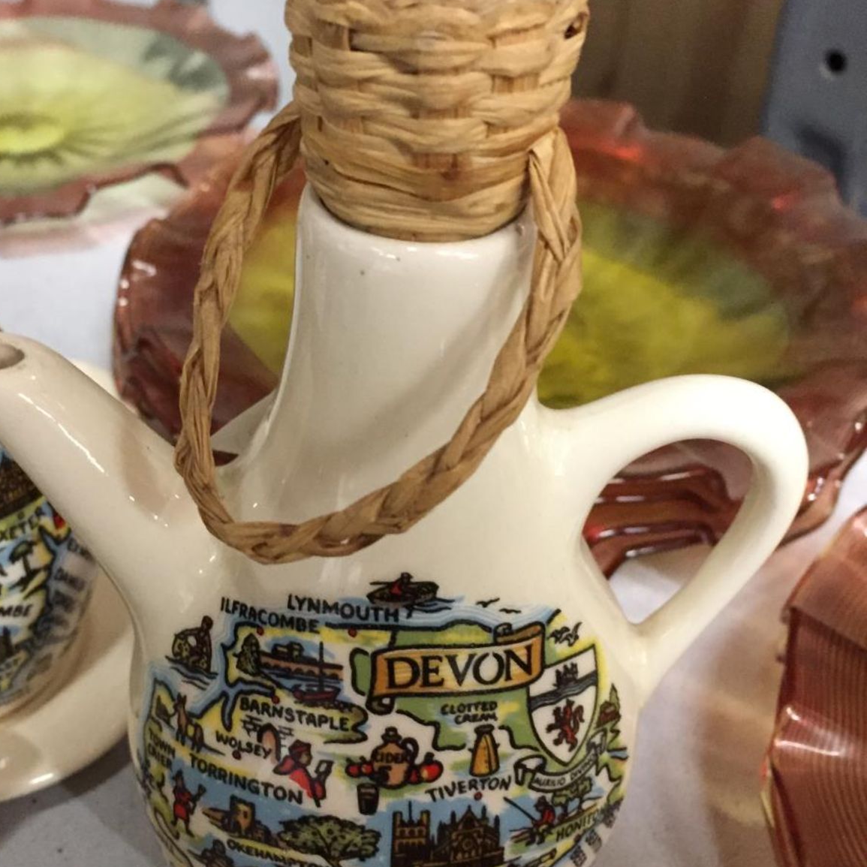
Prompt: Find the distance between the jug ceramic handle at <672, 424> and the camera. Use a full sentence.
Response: The photo places the jug ceramic handle at <672, 424> at a depth of 9.9 inches.

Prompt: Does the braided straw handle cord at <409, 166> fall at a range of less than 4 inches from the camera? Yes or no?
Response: No.

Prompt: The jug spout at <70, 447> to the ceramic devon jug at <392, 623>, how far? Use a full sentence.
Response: distance from the jug spout at <70, 447> to the ceramic devon jug at <392, 623> is roughly 2.1 inches

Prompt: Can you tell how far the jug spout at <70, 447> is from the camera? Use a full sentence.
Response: The jug spout at <70, 447> is at a depth of 10.0 inches.

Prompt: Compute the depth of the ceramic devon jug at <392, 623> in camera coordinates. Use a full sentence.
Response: The z-distance from the camera to the ceramic devon jug at <392, 623> is 9.9 inches.

